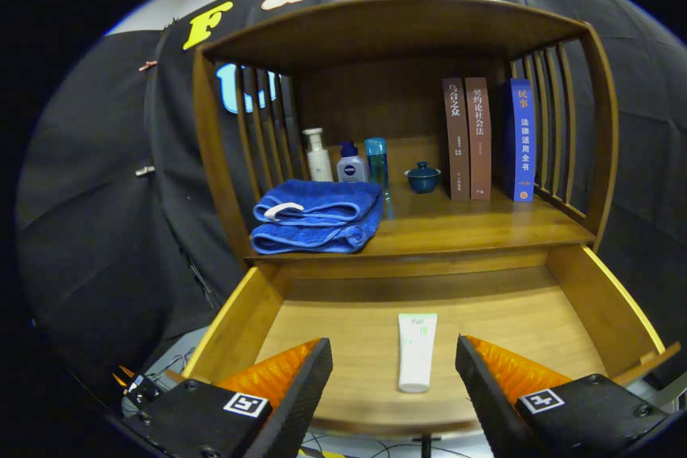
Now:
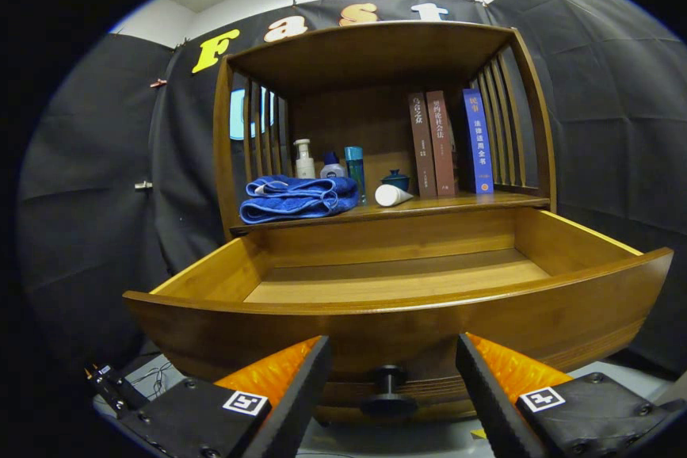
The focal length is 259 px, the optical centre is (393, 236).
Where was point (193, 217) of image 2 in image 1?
[200, 194]
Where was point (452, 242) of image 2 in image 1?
[484, 261]
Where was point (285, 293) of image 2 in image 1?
[312, 319]
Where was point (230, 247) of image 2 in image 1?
[249, 282]
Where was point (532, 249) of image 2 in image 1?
[562, 278]
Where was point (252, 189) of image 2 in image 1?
[261, 213]
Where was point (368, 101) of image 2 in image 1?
[389, 75]
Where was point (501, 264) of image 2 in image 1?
[531, 290]
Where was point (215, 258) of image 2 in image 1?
[237, 301]
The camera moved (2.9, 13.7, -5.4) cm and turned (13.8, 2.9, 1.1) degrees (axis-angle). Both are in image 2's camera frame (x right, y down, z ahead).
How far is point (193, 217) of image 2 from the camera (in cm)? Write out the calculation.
Match in image 1: (200, 194)
Lens distortion: too large to triangulate
Depth by eye ≈ 99.5 cm
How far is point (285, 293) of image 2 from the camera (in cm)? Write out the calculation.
Match in image 1: (312, 319)
Lens distortion: too large to triangulate
Depth by eye ≈ 38.4 cm
